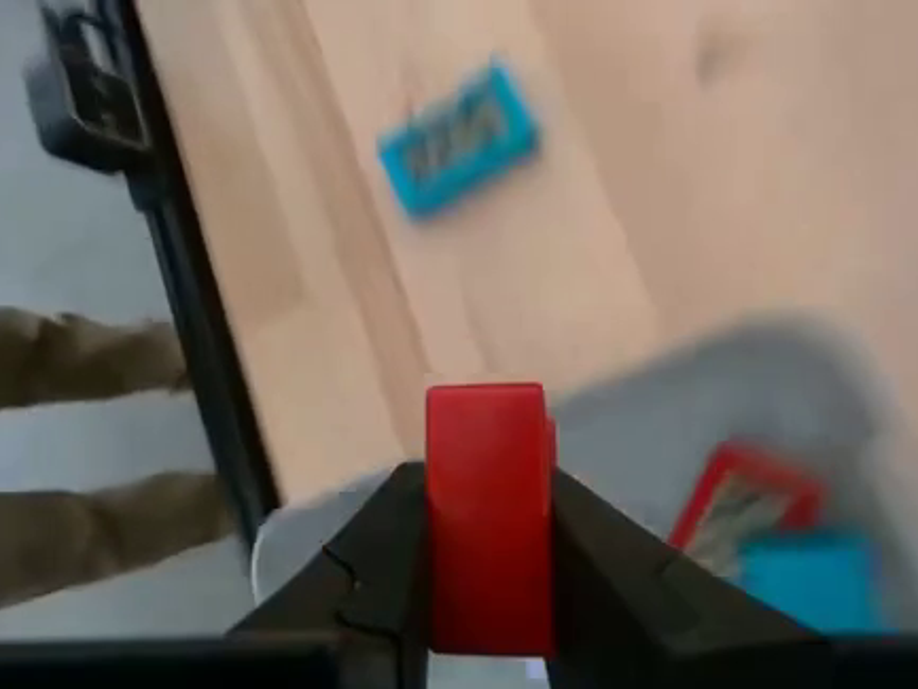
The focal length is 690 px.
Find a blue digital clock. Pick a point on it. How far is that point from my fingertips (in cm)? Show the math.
Where the fingertips would meet: at (488, 494), depth: about 10.9 cm
Blue digital clock: at (463, 140), depth: about 28.5 cm
Forward = object depth - fingertip depth = 28.5 - 10.9 = 17.6 cm
Right of the fingertips: about 0.7 cm
Down from the fingertips: about -11.6 cm
Straight-line distance = sqrt(forward^2 + right^2 + down^2) = sqrt(17.6^2 + 0.7^2 + (-11.6)^2) = 21.1 cm
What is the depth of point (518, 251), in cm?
28.8
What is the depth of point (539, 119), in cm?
28.5
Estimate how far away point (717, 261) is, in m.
0.256
